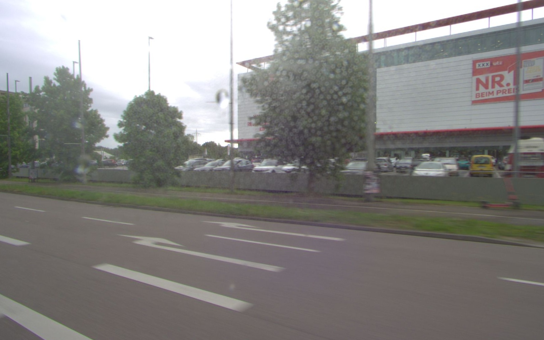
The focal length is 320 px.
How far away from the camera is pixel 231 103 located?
18013 millimetres

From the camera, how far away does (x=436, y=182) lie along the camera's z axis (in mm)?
18193

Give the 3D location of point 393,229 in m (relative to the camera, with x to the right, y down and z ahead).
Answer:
(3.11, 1.46, 8.24)

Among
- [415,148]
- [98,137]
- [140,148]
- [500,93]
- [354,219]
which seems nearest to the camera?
[354,219]

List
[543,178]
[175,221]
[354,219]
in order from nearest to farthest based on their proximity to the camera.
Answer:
[354,219], [175,221], [543,178]

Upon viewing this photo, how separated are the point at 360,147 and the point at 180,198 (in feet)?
27.8

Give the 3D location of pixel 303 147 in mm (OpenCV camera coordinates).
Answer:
(1370, -932, 14018)

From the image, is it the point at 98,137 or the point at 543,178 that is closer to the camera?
the point at 543,178

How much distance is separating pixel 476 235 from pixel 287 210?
18.0 feet

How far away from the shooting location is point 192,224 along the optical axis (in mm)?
9623

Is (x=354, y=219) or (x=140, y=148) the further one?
(x=140, y=148)

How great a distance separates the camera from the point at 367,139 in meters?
13.1

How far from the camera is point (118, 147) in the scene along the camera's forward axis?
861 inches

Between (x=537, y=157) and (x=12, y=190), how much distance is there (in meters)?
31.7

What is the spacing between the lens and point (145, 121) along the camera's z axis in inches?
975

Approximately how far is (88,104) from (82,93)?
3.65 metres

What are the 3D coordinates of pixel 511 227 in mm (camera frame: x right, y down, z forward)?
(5931, 1357, 7904)

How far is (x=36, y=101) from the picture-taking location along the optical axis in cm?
3098

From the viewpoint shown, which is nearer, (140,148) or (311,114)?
(311,114)

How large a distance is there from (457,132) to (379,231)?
59951 mm

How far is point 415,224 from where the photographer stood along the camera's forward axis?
8451 mm

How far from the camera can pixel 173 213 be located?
39.3 feet

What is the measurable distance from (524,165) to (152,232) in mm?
18389
